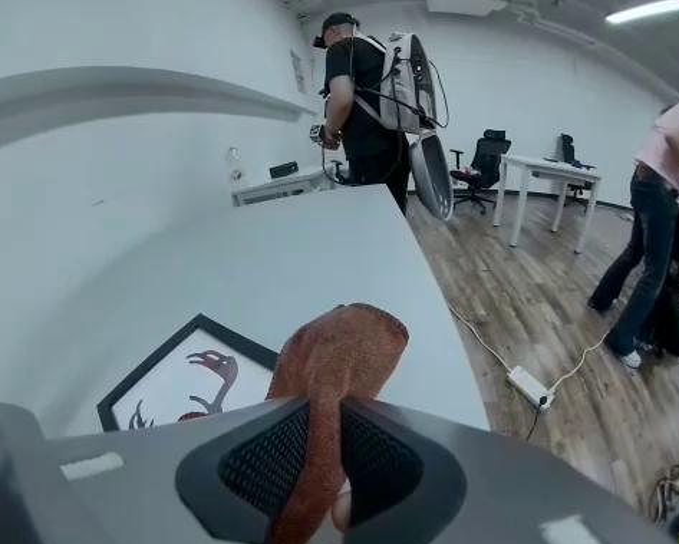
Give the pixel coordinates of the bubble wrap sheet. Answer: I don't see any bubble wrap sheet in this image.
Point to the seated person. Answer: I can't find the seated person in this picture.
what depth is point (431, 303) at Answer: Approximately 0.19 m
